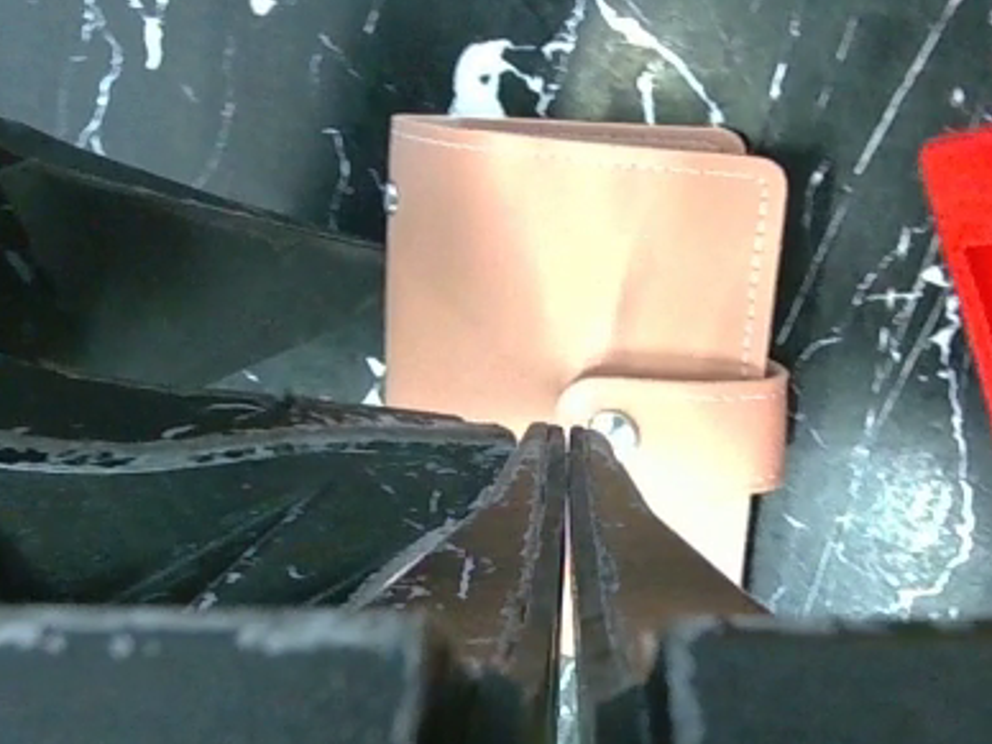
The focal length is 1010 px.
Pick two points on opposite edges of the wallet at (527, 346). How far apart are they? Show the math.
Real size ≈ 7.7 cm
Edges: (387, 342), (766, 354)
Apparent size = √((766 − 387)² + (354 − 342)²) = 379 px
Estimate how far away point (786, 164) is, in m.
0.182
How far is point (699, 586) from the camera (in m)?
0.087
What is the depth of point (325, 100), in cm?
21.6
